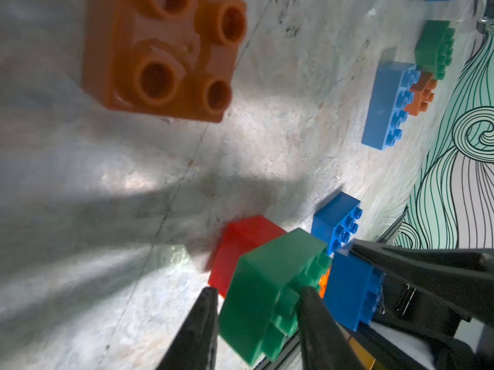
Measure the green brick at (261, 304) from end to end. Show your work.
Physical span ≈ 5.9 cm
Edges: (236, 351), (302, 230)
Span in pixels = √((302 - 236)² + (351 - 230)²) = 138 px
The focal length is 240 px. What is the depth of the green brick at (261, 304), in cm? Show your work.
Distance = focal length · physical span / span in pixels = 240 · 5.9 / 138 = 10.3 cm
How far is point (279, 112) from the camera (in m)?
0.125
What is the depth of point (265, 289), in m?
0.088
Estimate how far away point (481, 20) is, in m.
0.406
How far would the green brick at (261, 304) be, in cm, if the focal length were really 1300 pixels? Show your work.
Distance = focal length · physical span / span in pixels = 1300 · 5.9 / 138 = 55.6 cm
